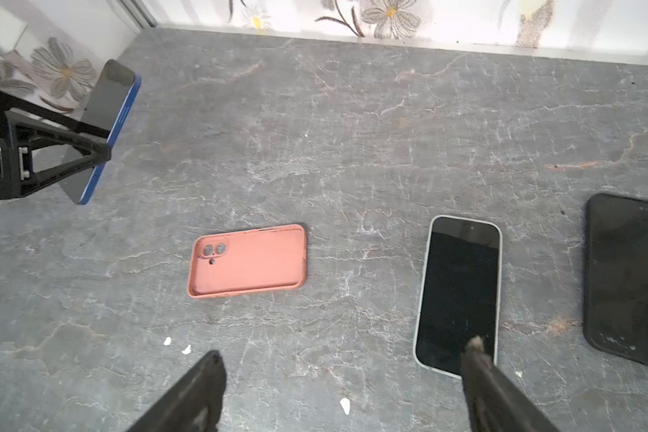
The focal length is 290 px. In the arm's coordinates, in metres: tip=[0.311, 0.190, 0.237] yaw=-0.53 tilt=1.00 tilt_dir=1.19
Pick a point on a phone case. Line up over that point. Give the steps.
Phone case: pixel (246, 261)
Spot straight below the gripper: (387, 374)
Gap right in the picture ≈ -0.166 m
Gap up in the picture ≈ 0.119 m
Picture right, in the arm's axes = (cos(yaw), sin(yaw)) = (cos(-0.53), sin(-0.53)) = (0.863, -0.506)
Picture up, in the arm's axes = (-sin(yaw), cos(yaw)) = (0.506, 0.863)
Move = gap right * picture right + gap up * picture up = -0.166 * (0.863, -0.506) + 0.119 * (0.506, 0.863) = (-0.083, 0.187) m
Goal = tip + move = (0.311, 0.190) + (-0.083, 0.187) = (0.228, 0.377) m
Length of the move = sqrt((-0.083)^2 + 0.187^2) = 0.205 m
Lined up to begin with (within 0.02 m)? 0.205 >= 0.02, so no
